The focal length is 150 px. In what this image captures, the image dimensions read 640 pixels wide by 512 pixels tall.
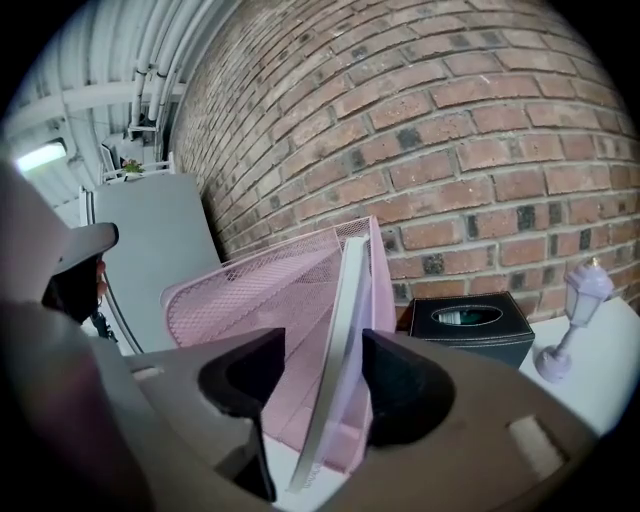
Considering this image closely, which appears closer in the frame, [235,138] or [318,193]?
[318,193]

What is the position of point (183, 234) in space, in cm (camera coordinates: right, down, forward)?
(-58.9, -8.7, 51.9)

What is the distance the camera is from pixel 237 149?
0.440 meters

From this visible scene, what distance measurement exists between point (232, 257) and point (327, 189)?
0.626m

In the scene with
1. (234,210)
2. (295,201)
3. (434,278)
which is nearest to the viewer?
(434,278)

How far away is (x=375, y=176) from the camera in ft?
0.848

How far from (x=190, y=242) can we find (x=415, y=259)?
0.805 m

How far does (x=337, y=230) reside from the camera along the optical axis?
0.329 m

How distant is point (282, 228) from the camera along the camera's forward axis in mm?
440

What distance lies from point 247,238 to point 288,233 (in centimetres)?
24.1

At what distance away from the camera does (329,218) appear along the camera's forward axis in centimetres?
34.2

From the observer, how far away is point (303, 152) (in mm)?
318

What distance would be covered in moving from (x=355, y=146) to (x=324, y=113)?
112mm

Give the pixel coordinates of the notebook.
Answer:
(340,350)

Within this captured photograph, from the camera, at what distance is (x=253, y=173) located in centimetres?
43.1

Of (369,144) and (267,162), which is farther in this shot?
(267,162)

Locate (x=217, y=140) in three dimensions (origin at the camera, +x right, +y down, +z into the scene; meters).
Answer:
(-0.451, -0.504, 0.495)

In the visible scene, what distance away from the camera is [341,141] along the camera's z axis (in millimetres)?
265
